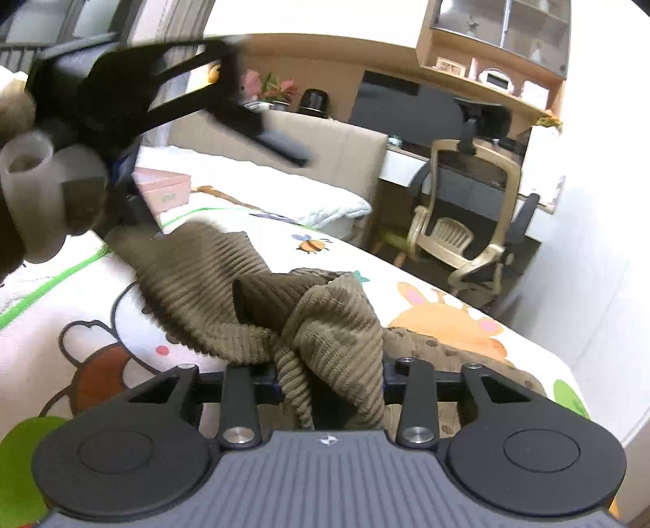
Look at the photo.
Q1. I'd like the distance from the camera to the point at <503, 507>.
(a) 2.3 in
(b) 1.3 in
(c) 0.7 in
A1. (b)

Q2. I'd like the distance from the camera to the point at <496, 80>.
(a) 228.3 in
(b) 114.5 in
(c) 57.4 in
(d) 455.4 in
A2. (c)

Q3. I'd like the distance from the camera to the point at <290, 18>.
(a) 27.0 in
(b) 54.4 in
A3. (b)

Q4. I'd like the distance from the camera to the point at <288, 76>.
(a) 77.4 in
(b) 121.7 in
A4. (a)

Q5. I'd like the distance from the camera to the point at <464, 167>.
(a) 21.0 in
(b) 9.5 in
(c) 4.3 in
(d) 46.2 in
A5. (d)

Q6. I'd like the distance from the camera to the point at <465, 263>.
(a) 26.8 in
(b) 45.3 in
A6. (b)

